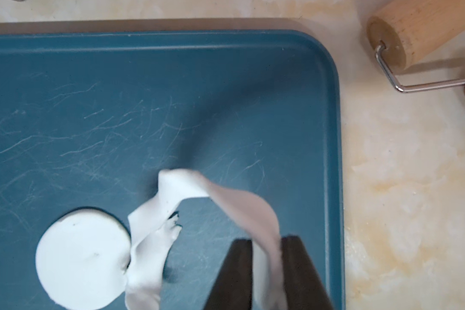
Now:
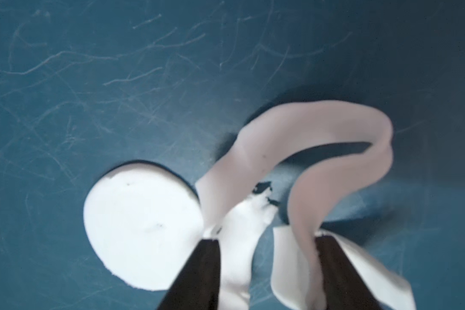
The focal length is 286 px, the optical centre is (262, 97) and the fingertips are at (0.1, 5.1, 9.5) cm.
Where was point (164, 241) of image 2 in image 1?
[98, 266]
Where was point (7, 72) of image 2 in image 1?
out of view
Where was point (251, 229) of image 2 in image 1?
[163, 244]
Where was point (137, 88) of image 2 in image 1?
[85, 156]
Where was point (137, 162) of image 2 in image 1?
[81, 208]
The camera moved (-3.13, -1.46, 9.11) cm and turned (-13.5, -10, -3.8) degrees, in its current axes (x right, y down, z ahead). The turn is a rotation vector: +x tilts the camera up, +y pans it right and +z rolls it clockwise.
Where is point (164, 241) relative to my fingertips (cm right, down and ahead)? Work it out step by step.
Same point in image 1: (98, 266)
Lens distortion: small
Without the rotation = (98, 266) rotated by (13.5, 10, 3.8) degrees = (164, 168)
Disparity in y = 168 - 241 = -73 px
Pixels from centre = 168 - 97 = 71 px
Depth = (focal length · move down - pixels from centre · move ahead) / disparity = (286 · (-1.46) - 71 · 9.11) / (-73) = (-417.56 - 646.81) / (-73) = -1064.37 / (-73) = 14.6 cm
Right of the camera ≈ -5.0 cm
Down from the camera ≈ 6.8 cm
Offset = (right, down, depth) - fingertips = (-5.0, 6.8, 14.6) - (0.1, 5.1, 9.5) = (-5.1, 1.7, 5.1) cm
Between the fingers? no
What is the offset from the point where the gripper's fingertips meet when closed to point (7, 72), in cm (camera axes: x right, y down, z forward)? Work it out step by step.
Same point in image 1: out of view, so can't triangulate
Estimated depth ≈ 13.6 cm
Right of the camera = (x - centre x) · depth / focal length = (7 - 262) · 13.6 / 286 = -12.1 cm
Down from the camera = (y - centre y) · depth / focal length = (72 - 97) · 13.6 / 286 = -1.2 cm
Offset = (right, down, depth) - fingertips = (-12.1, -1.2, 13.6) - (0.1, 5.1, 9.5) = (-12.2, -6.3, 4.1) cm
Between the fingers? no
